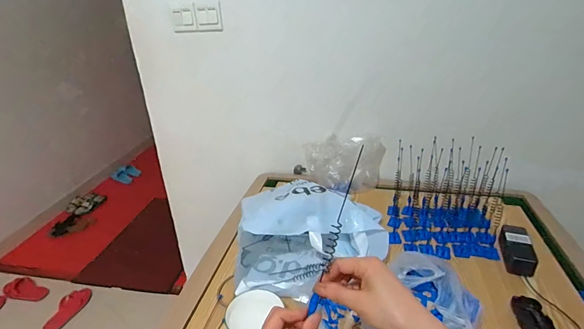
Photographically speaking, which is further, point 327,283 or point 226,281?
point 226,281

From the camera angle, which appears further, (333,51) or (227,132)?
(227,132)

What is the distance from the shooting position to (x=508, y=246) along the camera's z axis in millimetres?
827

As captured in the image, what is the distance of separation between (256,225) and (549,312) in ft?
2.094

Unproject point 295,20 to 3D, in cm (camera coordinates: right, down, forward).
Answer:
(1.2, -53.8, 127.3)

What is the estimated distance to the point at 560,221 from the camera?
1.012 meters

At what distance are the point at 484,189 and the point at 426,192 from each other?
0.486 feet

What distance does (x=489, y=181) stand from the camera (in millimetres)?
890

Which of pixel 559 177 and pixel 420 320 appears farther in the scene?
pixel 559 177

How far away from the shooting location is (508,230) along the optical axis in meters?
0.852

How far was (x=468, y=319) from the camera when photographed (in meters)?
0.639

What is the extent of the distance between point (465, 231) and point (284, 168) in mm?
670

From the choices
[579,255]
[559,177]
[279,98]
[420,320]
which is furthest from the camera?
[279,98]

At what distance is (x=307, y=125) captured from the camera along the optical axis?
131.4cm

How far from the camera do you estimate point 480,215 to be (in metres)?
0.899

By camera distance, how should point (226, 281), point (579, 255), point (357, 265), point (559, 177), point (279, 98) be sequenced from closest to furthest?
1. point (357, 265)
2. point (226, 281)
3. point (579, 255)
4. point (559, 177)
5. point (279, 98)

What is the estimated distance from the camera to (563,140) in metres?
1.109

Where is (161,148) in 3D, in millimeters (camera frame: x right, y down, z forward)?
(-558, -66, 1455)

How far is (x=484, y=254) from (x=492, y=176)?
7.94 inches

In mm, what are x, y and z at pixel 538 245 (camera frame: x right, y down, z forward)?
(634, 209, 877)

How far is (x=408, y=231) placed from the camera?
92.8cm

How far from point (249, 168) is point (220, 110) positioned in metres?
0.267

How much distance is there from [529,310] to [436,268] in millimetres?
188
